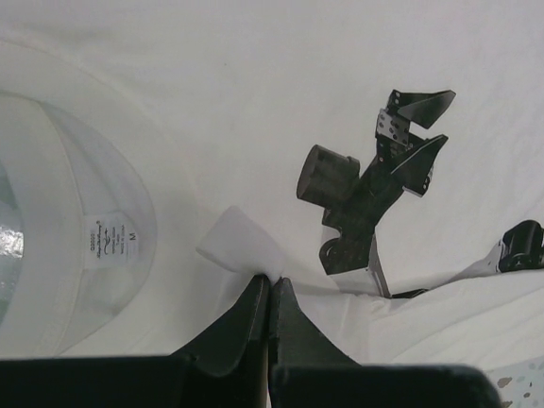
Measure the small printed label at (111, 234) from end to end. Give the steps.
Real size ~ 3.0 cm
Edge pixels: (111, 213), (111, 266)
Apparent size = 266 - 213 = 53 px
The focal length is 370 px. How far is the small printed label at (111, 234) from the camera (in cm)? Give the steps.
Distance from the camera = focal length * real size / apparent size = 370 * 3.0 / 53 = 20.9 cm
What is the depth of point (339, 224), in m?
0.256
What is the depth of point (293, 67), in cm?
21.9
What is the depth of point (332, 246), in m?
0.258
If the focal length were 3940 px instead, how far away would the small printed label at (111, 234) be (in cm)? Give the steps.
Distance from the camera = focal length * real size / apparent size = 3940 * 3.0 / 53 = 223.0 cm
